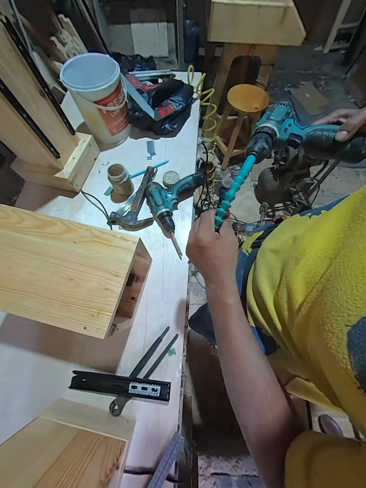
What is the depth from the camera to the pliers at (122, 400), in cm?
43.5
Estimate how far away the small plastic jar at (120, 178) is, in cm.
58.1
